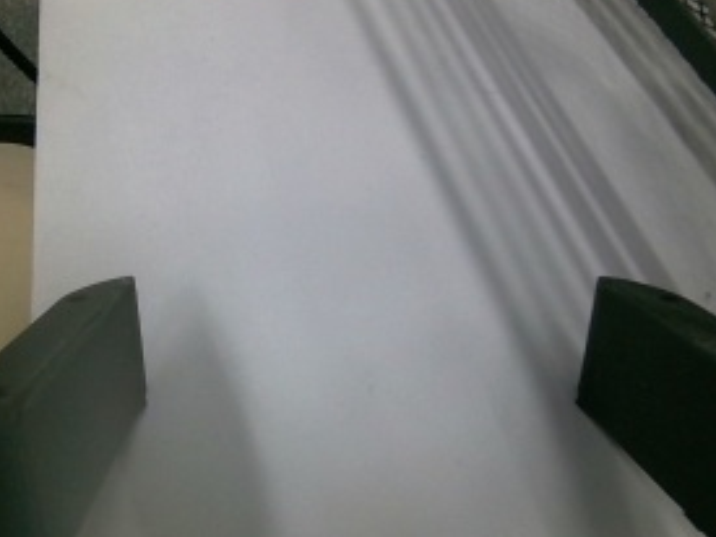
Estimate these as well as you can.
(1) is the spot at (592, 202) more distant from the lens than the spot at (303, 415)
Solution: yes
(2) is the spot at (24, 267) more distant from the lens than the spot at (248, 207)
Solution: yes
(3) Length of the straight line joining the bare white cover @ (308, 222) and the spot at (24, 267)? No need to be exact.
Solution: 13 centimetres
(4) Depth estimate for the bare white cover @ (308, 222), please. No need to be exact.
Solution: 12 centimetres
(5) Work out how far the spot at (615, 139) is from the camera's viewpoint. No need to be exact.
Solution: 14 centimetres
